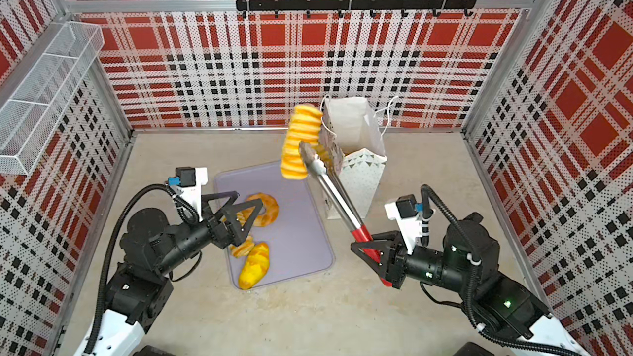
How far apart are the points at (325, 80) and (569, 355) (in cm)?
88.7
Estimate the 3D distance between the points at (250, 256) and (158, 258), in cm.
39.8
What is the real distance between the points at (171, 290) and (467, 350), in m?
0.556
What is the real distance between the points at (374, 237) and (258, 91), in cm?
68.3
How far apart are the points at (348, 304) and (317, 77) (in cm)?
67.4
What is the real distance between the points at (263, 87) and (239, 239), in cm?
68.1
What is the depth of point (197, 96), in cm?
118.7
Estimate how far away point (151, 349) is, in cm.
68.8
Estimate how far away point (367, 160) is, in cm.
85.4
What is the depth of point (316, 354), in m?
0.789
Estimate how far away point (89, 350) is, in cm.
46.7
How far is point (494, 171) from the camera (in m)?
1.139
